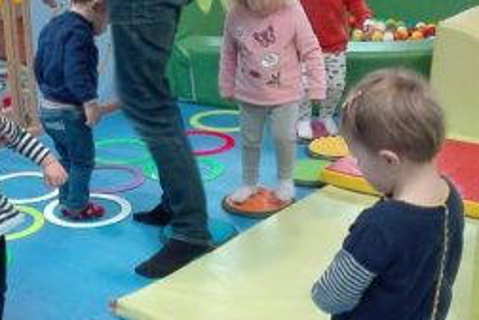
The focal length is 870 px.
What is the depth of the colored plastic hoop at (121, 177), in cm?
453.5
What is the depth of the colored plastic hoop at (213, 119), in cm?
538.3
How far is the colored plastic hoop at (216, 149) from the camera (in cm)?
498.0
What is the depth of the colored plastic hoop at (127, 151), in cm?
482.4
